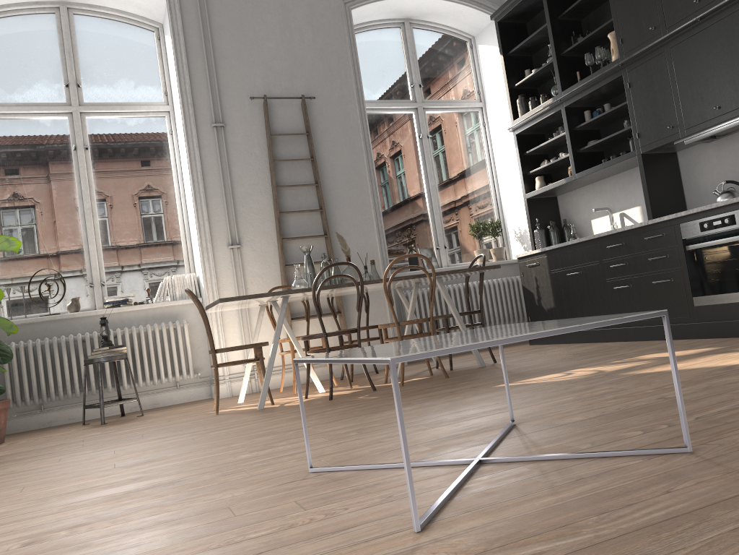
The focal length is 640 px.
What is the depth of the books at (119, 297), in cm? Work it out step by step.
Endpoints: (106, 297), (135, 295)
Actual size: about 26.4 cm
Size in the image = sqrt((135 - 106)^2 + (297 - 295)^2) = 29 px
Depth = focal length * actual size / size in the image = 640 * 26.4 / 29 = 582.6 cm
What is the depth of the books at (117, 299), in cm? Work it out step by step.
Endpoints: (105, 299), (133, 298)
Actual size: about 25.4 cm
Size in the image = sqrt((133 - 105)^2 + (299 - 298)^2) = 28 px
Depth = focal length * actual size / size in the image = 640 * 25.4 / 28 = 580.6 cm
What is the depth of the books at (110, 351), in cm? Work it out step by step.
Endpoints: (88, 356), (126, 351)
Actual size: about 31.9 cm
Size in the image = sqrt((126 - 88)^2 + (356 - 351)^2) = 38 px
Depth = focal length * actual size / size in the image = 640 * 31.9 / 38 = 537.3 cm
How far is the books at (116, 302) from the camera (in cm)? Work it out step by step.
Endpoints: (103, 304), (132, 301)
Actual size: about 26.9 cm
Size in the image = sqrt((132 - 103)^2 + (304 - 301)^2) = 29 px
Depth = focal length * actual size / size in the image = 640 * 26.9 / 29 = 593.7 cm
